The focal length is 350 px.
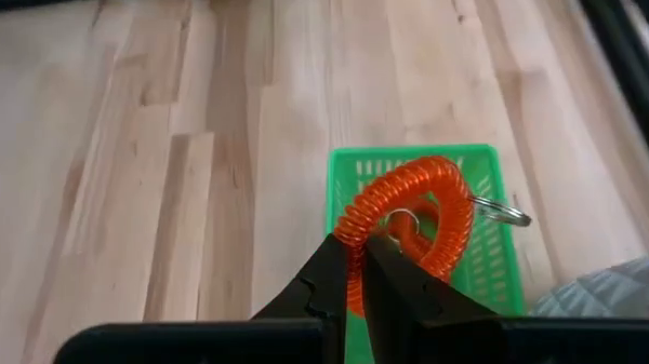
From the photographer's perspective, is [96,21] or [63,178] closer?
[63,178]

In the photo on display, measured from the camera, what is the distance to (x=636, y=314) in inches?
5.31

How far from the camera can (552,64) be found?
33.0 centimetres

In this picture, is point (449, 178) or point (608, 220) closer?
point (449, 178)

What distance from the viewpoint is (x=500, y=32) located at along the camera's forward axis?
13.89 inches

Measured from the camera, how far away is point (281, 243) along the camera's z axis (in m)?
0.288

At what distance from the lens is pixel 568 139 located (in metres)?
0.296

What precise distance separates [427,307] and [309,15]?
1.300ft

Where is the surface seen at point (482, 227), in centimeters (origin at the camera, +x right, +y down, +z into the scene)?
(10.7, 3.1, 23.8)

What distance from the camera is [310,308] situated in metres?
0.061

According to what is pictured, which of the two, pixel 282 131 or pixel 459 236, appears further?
pixel 282 131

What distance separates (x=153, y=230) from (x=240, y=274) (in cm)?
9.4

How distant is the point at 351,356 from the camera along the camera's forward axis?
248 millimetres

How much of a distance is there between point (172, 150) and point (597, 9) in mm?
434

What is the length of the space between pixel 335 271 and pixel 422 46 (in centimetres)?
33.5

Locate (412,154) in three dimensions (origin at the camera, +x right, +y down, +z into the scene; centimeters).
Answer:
(6.2, -1.9, 24.8)

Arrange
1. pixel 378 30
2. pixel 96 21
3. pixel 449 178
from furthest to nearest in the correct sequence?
pixel 96 21 → pixel 378 30 → pixel 449 178

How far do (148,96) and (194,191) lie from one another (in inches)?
5.32

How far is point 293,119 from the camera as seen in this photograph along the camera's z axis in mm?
339

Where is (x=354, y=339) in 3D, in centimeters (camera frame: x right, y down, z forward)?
(2.2, 11.5, 25.3)

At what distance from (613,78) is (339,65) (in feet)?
0.820

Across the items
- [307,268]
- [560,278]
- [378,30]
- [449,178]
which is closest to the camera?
[307,268]

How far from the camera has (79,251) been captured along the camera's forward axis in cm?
30.8
